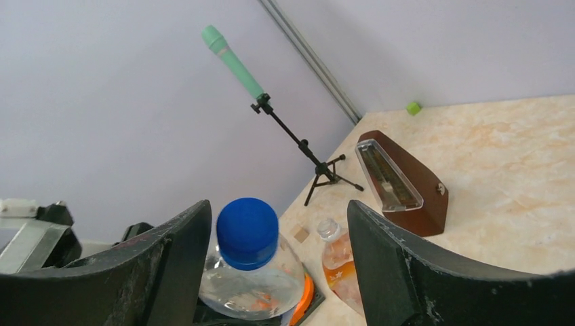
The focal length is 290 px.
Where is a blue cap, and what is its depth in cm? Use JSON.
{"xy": [246, 225], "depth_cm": 12.5}
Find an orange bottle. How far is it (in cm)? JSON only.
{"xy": [338, 264], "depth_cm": 39.9}
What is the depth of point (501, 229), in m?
0.43
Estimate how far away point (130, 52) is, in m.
0.73
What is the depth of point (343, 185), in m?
0.79
